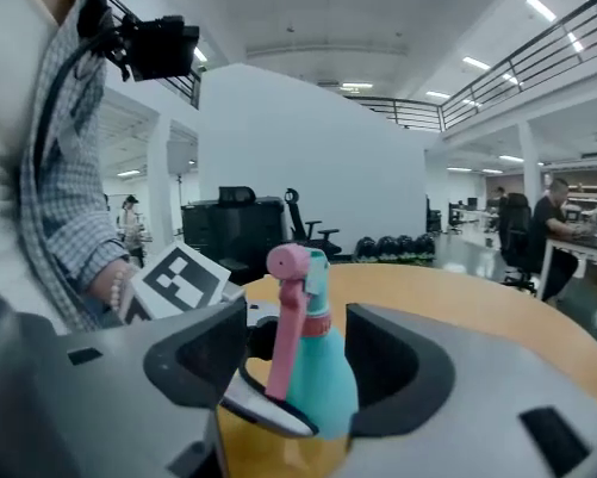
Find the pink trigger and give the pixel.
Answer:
(287,318)

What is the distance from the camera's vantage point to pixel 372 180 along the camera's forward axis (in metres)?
2.455

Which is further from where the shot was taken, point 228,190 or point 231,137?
point 231,137

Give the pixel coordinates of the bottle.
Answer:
(325, 377)

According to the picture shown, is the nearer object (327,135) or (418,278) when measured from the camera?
(418,278)

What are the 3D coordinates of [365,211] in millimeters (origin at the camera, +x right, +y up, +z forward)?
(980, 389, 2540)

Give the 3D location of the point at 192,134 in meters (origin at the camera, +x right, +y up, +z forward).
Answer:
(-1.787, 1.732, 2.435)

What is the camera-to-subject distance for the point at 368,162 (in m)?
2.398

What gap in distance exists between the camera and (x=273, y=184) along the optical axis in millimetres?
2365

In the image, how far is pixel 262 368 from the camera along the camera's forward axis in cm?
28.1

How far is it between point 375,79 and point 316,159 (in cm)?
342.7

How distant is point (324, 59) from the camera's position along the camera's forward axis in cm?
289.9

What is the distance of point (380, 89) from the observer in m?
3.564

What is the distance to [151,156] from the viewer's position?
1.863 meters

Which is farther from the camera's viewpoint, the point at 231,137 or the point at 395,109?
the point at 395,109

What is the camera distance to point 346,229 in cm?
256.7

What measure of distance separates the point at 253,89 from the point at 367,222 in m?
2.637

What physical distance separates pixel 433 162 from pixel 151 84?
5.517 meters

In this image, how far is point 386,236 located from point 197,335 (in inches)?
116.33
